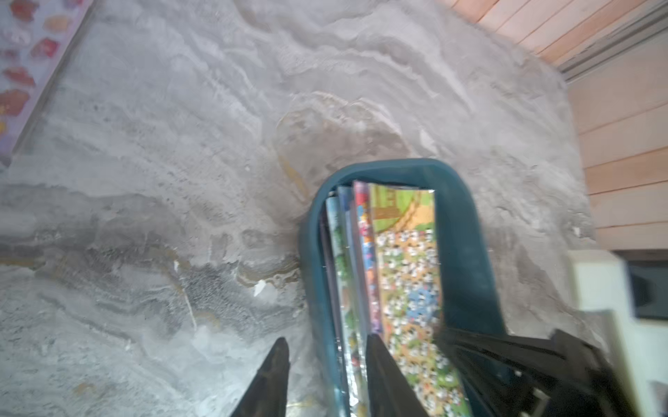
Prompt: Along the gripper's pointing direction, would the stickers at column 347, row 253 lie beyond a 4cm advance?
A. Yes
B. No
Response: A. Yes

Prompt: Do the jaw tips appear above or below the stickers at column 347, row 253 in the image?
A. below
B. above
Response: A. below

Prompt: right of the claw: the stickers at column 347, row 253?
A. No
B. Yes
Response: B. Yes

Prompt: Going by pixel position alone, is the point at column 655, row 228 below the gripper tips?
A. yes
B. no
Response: B. no

